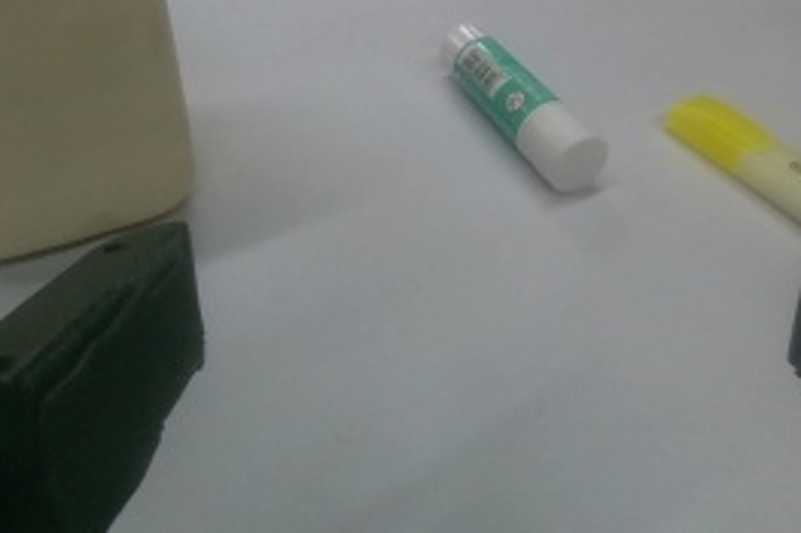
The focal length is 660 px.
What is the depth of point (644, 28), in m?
0.36
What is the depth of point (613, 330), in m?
0.21
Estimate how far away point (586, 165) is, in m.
0.25
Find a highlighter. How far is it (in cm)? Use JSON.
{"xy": [714, 129], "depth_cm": 27.2}
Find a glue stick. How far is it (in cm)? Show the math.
Position in the image: (564, 153)
Endpoints: (501, 130), (542, 86)
Span in pixels = √((542 - 501)² + (130 - 86)²) = 60 px
True span ≈ 2.4 cm
Depth = focal length × true span / span in pixels = 660 × 2.4 / 60 = 26.4 cm
